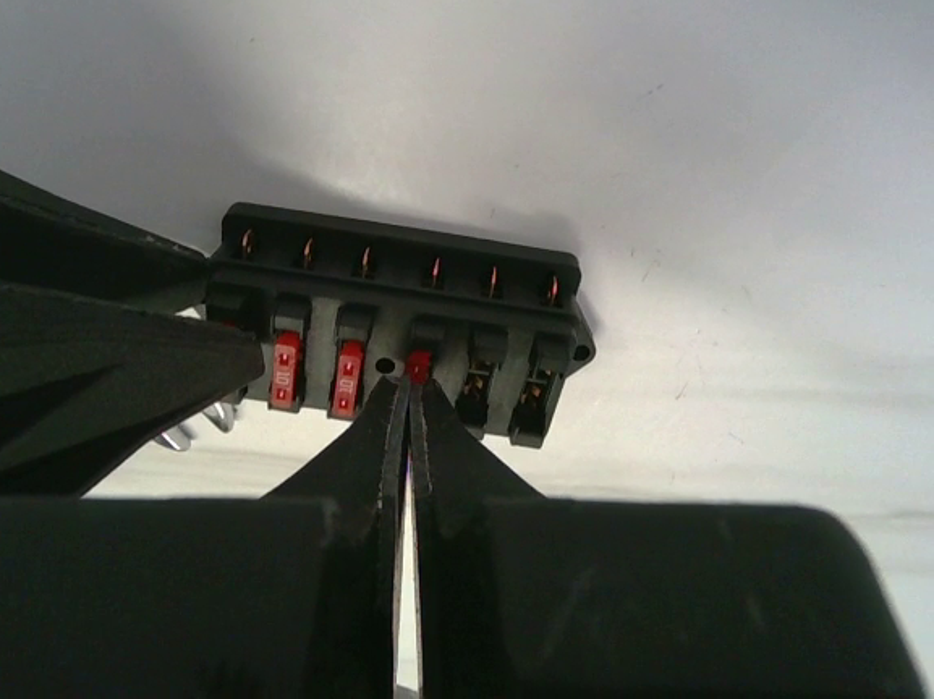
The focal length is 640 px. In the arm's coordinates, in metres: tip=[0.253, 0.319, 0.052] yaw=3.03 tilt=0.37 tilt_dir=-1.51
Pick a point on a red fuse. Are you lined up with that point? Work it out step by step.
Red fuse: at (348, 360)
Going straight down, the gripper lands at: (402, 358)
Error right in the picture ~ -0.013 m
Error up in the picture ~ 0.003 m
Picture right, in the arm's axes = (cos(yaw), sin(yaw)) = (cos(3.03), sin(3.03)) = (-0.994, 0.111)
Picture up, in the arm's axes = (-sin(yaw), cos(yaw)) = (-0.111, -0.994)
Move = error right * picture right + error up * picture up = -0.013 * (-0.994, 0.111) + 0.003 * (-0.111, -0.994) = (0.013, -0.004) m
Goal = tip + move = (0.253, 0.319) + (0.013, -0.004) = (0.266, 0.315) m
Distance to move = sqrt(0.013**2 + (-0.004)**2) = 0.014 m
Lined up (within 0.02 m)? 0.014 < 0.02, so yes
